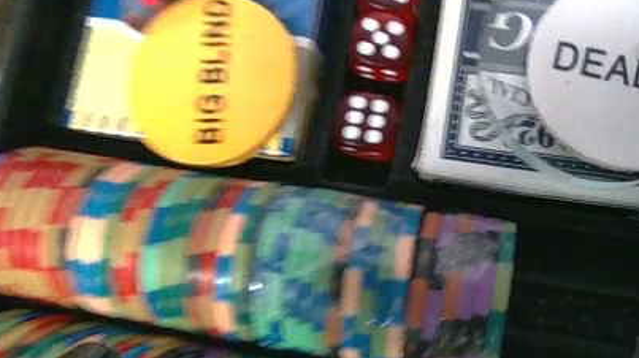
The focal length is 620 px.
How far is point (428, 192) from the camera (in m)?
0.161
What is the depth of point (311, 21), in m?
0.167
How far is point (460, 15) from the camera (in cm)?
16.2
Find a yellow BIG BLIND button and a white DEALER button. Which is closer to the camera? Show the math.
Yellow BIG BLIND button: at (213, 73), depth ≈ 16.3 cm
White DEALER button: at (635, 65), depth ≈ 14.1 cm
Depths: 14.1 < 16.3
Closer to the camera: white DEALER button
